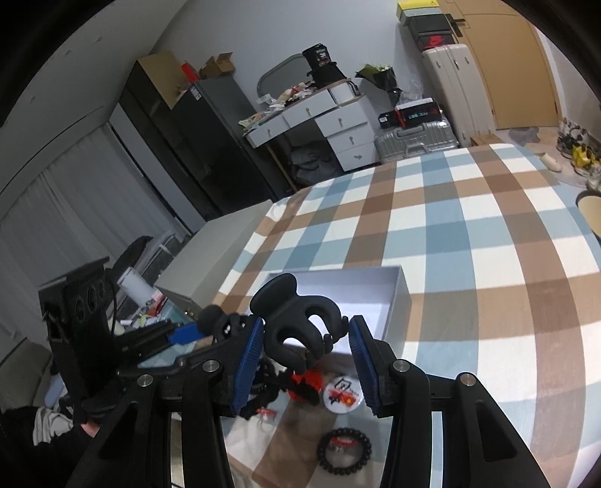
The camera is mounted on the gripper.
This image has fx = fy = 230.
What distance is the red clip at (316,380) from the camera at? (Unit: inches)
Maybe 8.9 inches.
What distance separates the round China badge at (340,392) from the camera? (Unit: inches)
Depth: 7.9 inches.
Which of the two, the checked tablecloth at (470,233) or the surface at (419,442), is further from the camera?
The checked tablecloth at (470,233), by depth.
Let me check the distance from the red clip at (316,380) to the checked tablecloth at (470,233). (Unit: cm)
Just about 27.1 centimetres.
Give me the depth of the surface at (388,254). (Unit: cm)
Maybe 31.8 centimetres.
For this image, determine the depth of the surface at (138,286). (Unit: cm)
Depth: 101.1 centimetres.
